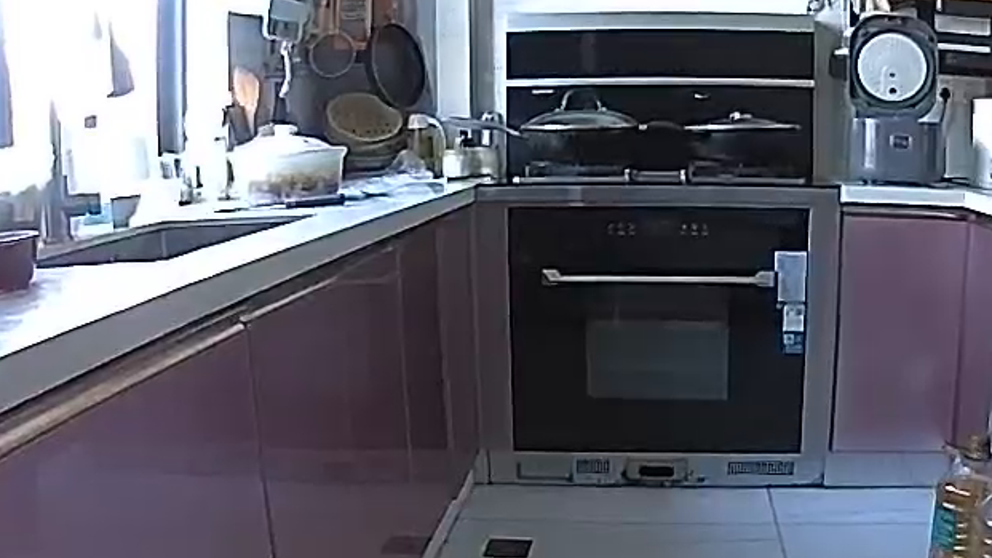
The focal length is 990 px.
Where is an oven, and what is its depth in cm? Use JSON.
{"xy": [660, 331], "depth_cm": 238.5}
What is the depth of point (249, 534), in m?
1.05
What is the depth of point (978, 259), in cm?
221.2
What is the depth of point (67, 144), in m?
1.31
